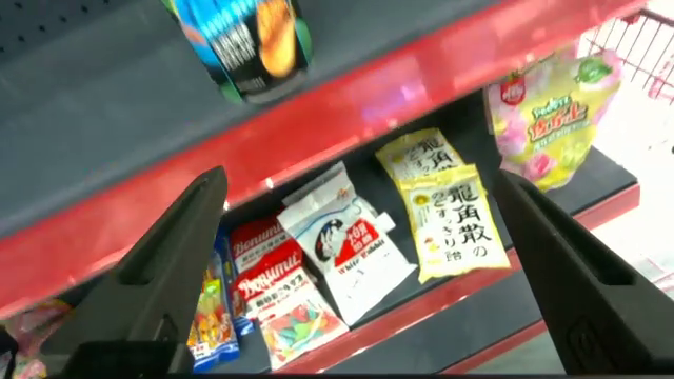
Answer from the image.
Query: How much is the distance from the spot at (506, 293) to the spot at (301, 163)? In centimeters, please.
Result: About 82.2 cm
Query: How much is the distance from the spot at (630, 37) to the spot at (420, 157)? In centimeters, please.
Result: About 35.1 cm
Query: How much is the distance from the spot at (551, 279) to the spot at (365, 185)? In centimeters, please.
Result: About 56.8 cm
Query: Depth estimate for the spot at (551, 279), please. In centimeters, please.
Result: About 9.4 cm
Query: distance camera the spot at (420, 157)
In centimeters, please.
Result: About 64.2 cm
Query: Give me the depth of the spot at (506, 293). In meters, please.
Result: About 0.857 m
